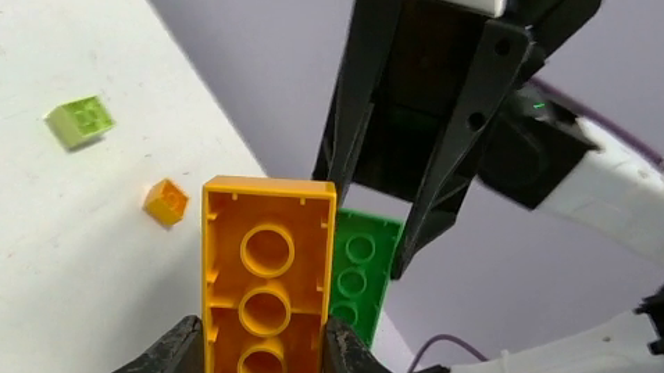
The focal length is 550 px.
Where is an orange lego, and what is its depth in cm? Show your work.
Pixel: (268, 228)
Edge pixels: (202, 298), (329, 305)
Apparent size = sqrt((329 - 202)**2 + (305 - 298)**2) = 127 px
True size ~ 3.2 cm
Depth = focal length * true size / apparent size = 550 * 3.2 / 127 = 13.9 cm
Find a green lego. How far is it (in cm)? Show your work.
Pixel: (82, 121)
Edge pixels: (67, 103), (92, 140)
Apparent size = sqrt((92 - 67)**2 + (140 - 103)**2) = 45 px
True size ~ 3.6 cm
Depth = focal length * true size / apparent size = 550 * 3.6 / 45 = 44.0 cm
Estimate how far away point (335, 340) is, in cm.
12.2
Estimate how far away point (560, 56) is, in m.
0.616
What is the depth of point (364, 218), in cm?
24.1
